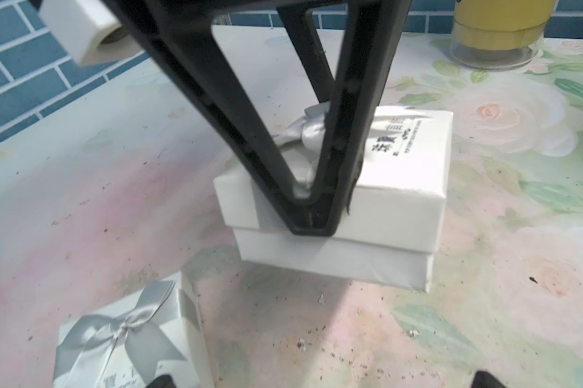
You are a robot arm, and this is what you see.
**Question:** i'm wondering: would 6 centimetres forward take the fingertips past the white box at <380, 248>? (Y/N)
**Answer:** Y

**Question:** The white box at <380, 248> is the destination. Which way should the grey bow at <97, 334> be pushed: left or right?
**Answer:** right

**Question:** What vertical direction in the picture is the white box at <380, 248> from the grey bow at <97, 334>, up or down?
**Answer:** up

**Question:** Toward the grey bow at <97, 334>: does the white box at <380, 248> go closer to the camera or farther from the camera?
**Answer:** farther

